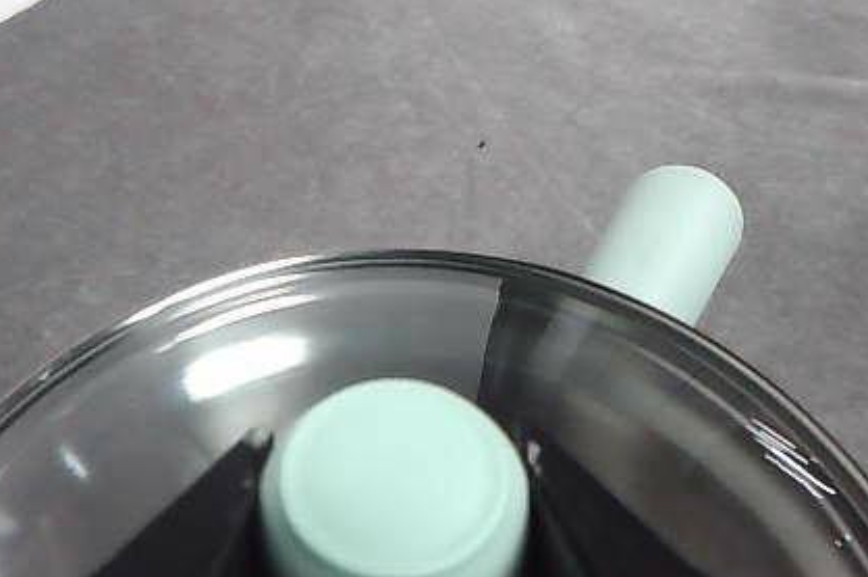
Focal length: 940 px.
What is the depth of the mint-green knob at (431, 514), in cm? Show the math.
Physical size: about 2.9 cm
Edge pixels: (262, 514), (526, 514)
Size in the image = 526 - 262 = 264 px
Distance = focal length * physical size / size in the image = 940 * 2.9 / 264 = 10.3 cm
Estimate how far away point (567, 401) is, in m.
0.173
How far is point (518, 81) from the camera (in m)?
0.491
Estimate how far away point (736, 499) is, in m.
0.157
